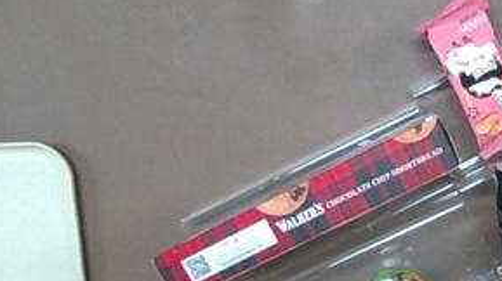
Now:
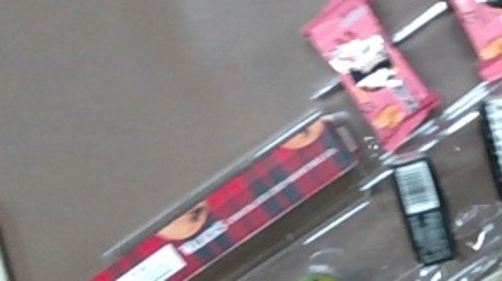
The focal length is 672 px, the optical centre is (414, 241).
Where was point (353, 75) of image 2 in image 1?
[462, 79]
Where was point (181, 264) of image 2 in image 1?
[274, 240]
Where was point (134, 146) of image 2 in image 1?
[226, 118]
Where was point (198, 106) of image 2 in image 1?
[296, 88]
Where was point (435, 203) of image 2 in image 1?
out of view
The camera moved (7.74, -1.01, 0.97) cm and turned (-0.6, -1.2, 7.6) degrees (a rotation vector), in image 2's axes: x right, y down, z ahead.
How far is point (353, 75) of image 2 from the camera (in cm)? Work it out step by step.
Same point in image 1: (462, 79)
Lens distortion: small
With the camera's turn undone = (462, 79) rotated by (0.6, 1.2, -7.6) degrees = (454, 65)
Disparity in x = 454 - 353 = 101 px
Pixels from centre = 454 - 414 = 40 px
Depth = (focal length · move right - pixels from centre · move ahead) / disparity = (672 · 7.74 - 40 · 0.97) / 101 = (5201.28 - 38.8) / 101 = 5162.48 / 101 = 51.1 cm
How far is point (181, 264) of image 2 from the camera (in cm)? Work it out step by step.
Same point in image 1: (274, 240)
Lens distortion: small
With the camera's turn undone = (274, 240) rotated by (0.6, 1.2, -7.6) degrees = (289, 251)
Disparity in x = 289 - 181 = 108 px
Pixels from centre = 289 - 414 = -125 px
Depth = (focal length · move right - pixels from centre · move ahead) / disparity = (672 · 7.74 - (-125) · 0.97) / 108 = (5201.28 - (-121.25)) / 108 = 5322.53 / 108 = 49.3 cm
